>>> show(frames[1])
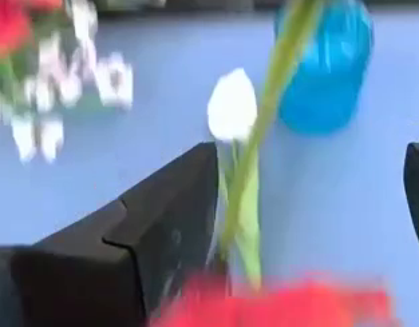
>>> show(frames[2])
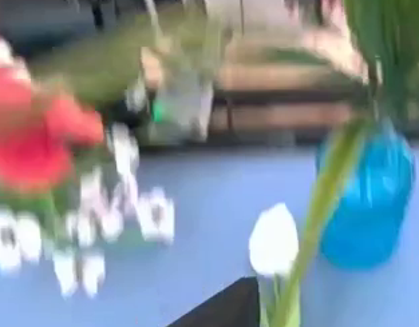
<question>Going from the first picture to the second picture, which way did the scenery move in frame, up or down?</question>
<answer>down</answer>
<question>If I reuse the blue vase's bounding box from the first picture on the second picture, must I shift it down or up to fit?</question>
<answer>down</answer>
